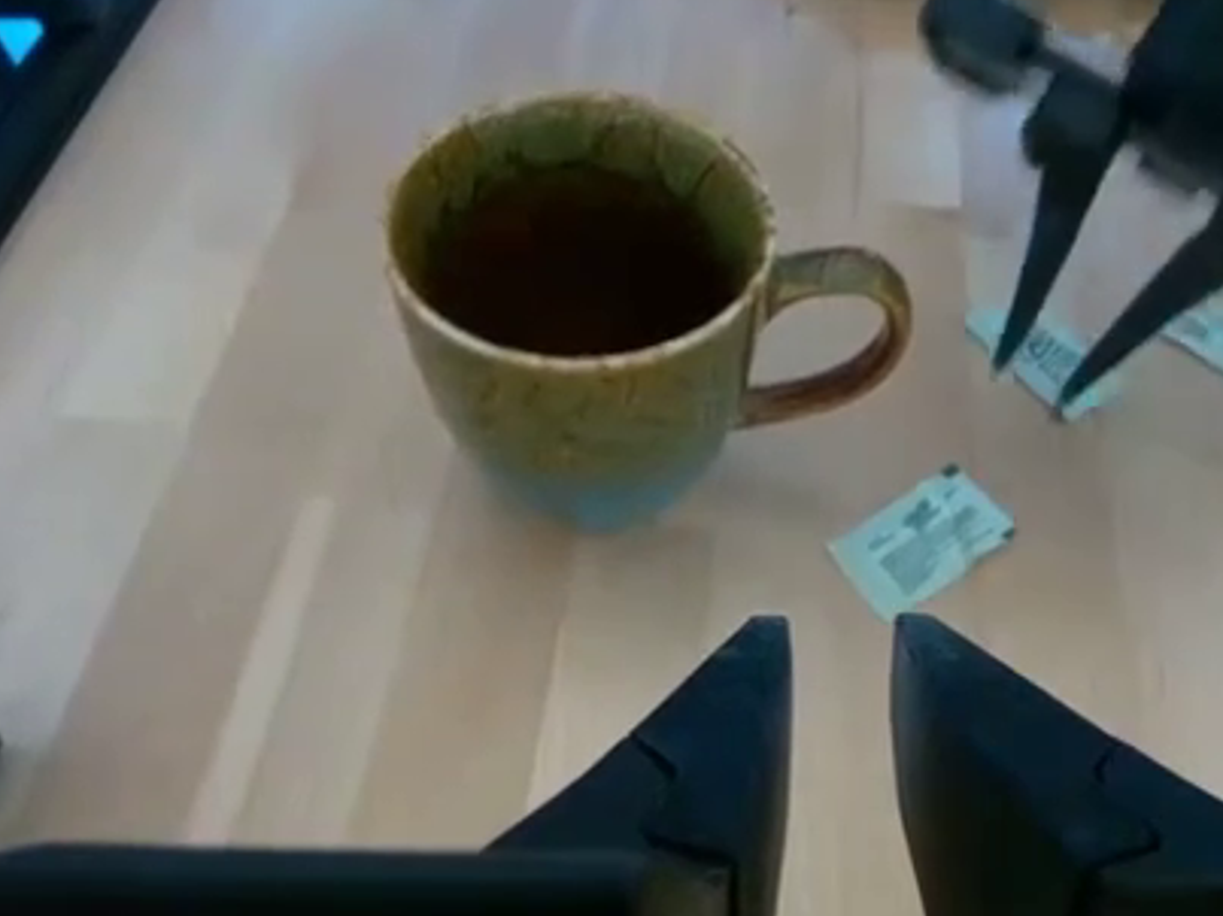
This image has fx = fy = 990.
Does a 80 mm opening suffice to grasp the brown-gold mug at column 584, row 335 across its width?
no
